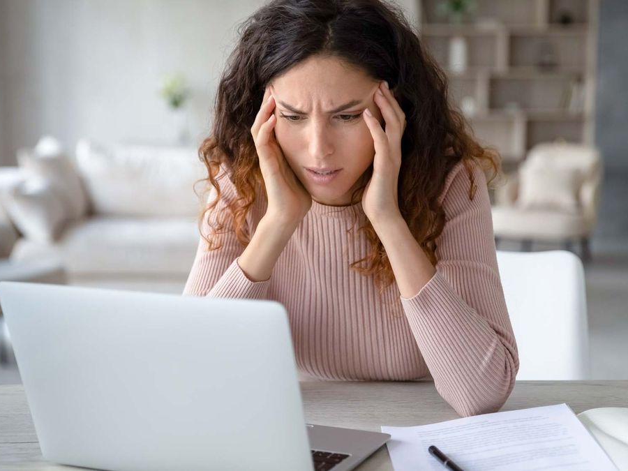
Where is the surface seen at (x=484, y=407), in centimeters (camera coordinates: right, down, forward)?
(23, 23, 117)

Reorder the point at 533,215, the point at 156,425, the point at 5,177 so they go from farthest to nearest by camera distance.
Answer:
1. the point at 533,215
2. the point at 5,177
3. the point at 156,425

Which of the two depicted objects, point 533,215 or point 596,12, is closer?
point 533,215

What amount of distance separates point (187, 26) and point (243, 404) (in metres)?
6.51

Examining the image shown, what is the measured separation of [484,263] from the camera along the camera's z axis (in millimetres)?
1314

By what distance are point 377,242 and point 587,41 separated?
22.6ft

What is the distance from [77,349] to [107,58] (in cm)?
649

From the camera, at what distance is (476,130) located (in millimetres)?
8009

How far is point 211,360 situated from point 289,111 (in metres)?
0.57

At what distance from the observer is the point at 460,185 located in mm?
1392

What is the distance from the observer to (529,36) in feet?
25.3

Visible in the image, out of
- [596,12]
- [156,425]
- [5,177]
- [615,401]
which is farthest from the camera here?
[596,12]

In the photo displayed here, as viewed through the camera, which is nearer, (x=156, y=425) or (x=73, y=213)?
(x=156, y=425)

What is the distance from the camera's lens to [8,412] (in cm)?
114

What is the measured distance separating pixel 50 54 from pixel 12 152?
2.83ft

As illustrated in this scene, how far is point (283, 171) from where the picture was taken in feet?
4.52

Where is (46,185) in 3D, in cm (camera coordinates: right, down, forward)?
(-148, -28, 473)

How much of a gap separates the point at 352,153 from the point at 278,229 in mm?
163

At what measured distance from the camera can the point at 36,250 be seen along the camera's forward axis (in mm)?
4566

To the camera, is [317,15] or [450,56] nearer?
[317,15]

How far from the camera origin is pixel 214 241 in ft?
4.68

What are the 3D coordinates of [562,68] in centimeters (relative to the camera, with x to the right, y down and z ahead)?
(225, -152, 774)

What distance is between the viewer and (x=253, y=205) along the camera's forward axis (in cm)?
146
